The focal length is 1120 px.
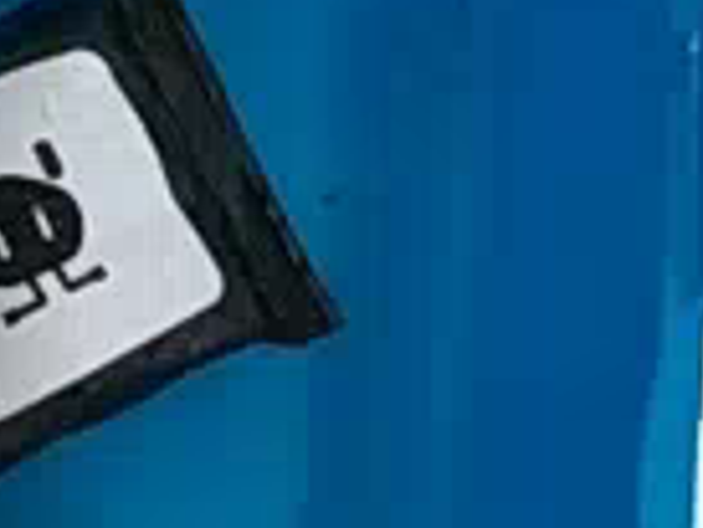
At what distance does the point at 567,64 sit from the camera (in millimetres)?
268

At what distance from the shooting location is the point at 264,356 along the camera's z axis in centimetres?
26.3

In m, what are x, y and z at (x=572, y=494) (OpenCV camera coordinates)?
(0.048, 0.050, 0.238)

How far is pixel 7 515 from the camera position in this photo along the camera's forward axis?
233mm

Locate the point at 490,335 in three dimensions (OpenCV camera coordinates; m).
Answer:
(0.034, 0.017, 0.269)

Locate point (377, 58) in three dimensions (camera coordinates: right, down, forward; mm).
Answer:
(7, -52, 286)

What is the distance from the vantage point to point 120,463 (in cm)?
24.5

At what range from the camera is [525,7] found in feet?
0.930

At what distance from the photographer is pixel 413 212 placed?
282 millimetres

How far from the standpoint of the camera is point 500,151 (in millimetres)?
281

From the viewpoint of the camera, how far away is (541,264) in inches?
10.26

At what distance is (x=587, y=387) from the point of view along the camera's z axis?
0.794 ft
